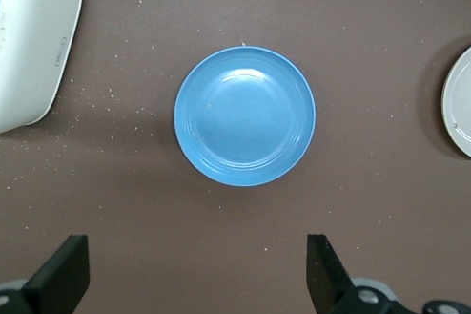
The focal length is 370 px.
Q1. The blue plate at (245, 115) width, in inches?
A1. 7.9 inches

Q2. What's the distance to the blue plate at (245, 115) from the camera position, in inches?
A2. 21.1 inches

